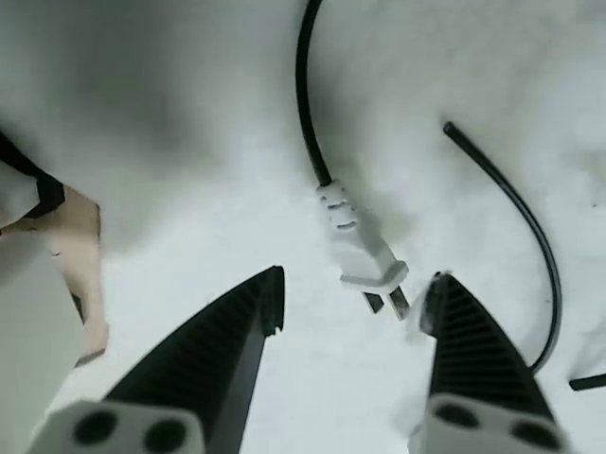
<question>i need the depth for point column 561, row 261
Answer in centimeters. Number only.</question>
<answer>16.7</answer>
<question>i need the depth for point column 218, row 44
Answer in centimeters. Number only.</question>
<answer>12.2</answer>
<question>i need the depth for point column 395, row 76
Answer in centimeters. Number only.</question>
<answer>13.2</answer>
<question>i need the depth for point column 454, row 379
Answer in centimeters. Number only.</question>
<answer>8.6</answer>
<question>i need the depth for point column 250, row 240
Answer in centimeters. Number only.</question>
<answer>15.1</answer>
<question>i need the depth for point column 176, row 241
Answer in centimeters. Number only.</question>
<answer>14.8</answer>
